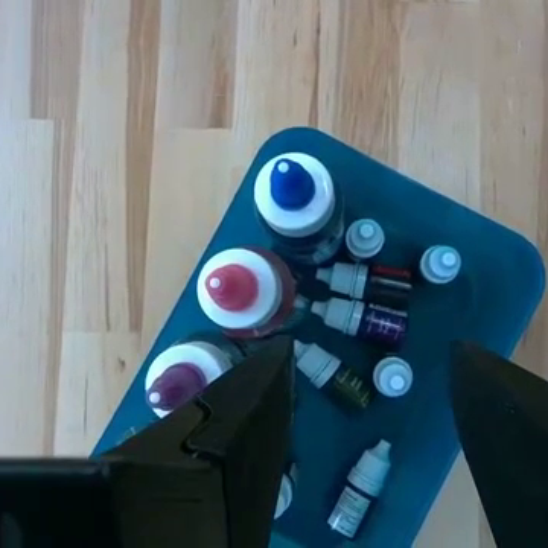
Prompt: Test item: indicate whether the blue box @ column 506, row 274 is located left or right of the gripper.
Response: Right, no doubt.

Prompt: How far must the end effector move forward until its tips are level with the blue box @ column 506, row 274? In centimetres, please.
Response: 10.1 centimetres.

